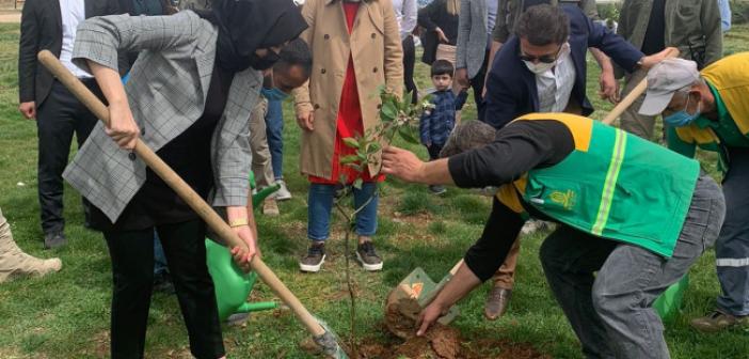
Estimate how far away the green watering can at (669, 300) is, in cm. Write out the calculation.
Edges: (655, 308), (689, 274)
Actual span ≈ 24.6 cm
Span in the image = √((689 − 655)² + (308 − 274)²) = 48 px
Focal length ≈ 730 px
Distance = focal length × actual span / span in the image = 730 × 24.6 / 48 = 374.1 cm
